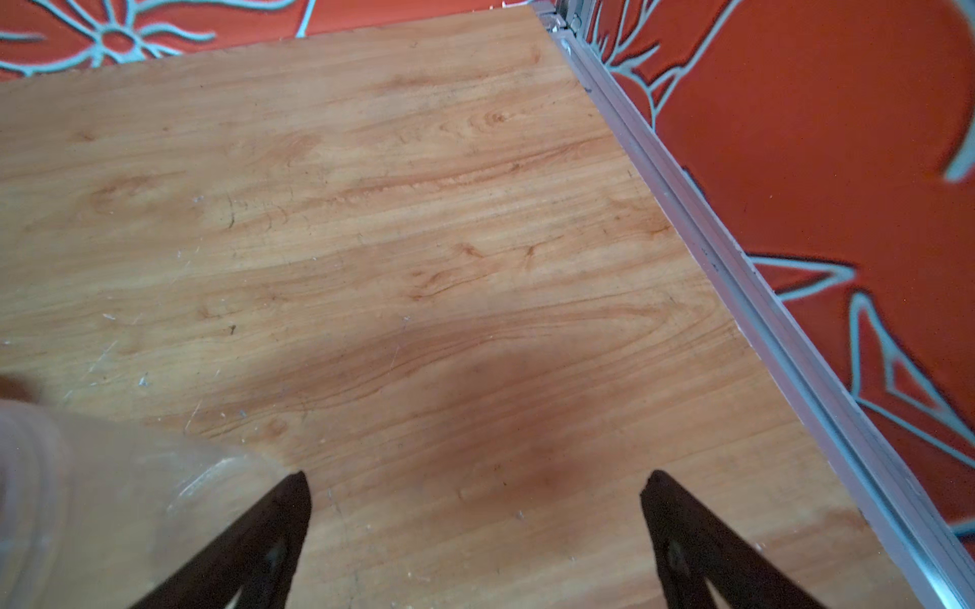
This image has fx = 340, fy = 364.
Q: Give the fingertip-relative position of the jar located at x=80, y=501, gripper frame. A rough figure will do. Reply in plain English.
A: Roughly 18 centimeters to the left, 6 centimeters down and 4 centimeters forward.
